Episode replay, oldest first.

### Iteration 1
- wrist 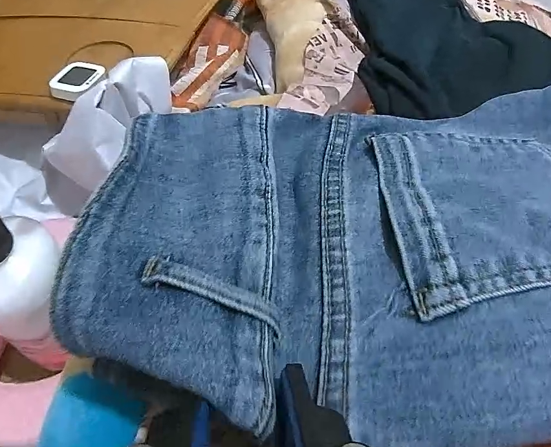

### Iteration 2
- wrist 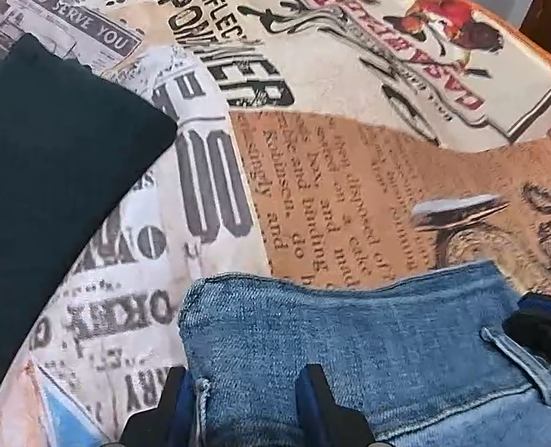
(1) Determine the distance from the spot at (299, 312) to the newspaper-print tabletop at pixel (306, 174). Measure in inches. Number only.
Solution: 3.3
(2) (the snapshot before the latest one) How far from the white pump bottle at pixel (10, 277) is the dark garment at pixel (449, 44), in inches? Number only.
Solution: 18.7
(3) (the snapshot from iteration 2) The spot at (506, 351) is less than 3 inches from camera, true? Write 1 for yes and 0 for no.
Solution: 0
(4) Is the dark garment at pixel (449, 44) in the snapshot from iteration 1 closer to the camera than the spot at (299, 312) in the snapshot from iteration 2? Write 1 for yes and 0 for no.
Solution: 0
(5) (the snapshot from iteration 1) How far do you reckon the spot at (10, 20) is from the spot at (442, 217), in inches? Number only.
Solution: 20.8
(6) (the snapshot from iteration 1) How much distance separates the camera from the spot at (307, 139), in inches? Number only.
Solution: 7.9
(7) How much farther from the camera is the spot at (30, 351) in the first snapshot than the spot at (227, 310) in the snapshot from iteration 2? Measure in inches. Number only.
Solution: 3.2
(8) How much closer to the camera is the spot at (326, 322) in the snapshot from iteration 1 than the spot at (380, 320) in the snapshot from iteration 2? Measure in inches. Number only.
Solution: 1.0
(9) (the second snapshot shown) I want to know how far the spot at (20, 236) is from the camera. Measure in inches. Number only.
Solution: 6.7
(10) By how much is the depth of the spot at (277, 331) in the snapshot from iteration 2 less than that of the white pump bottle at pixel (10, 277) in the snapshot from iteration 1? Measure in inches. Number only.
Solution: 1.7
